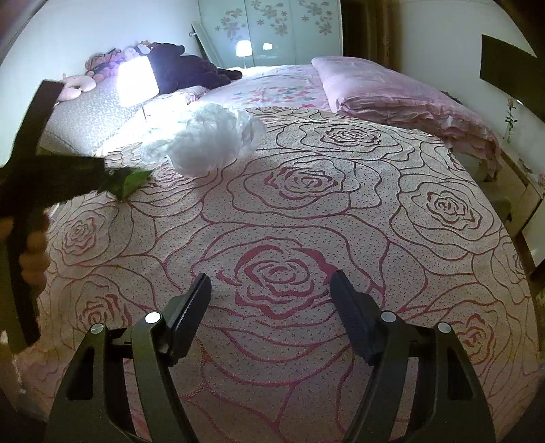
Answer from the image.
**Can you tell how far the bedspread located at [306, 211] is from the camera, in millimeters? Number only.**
160

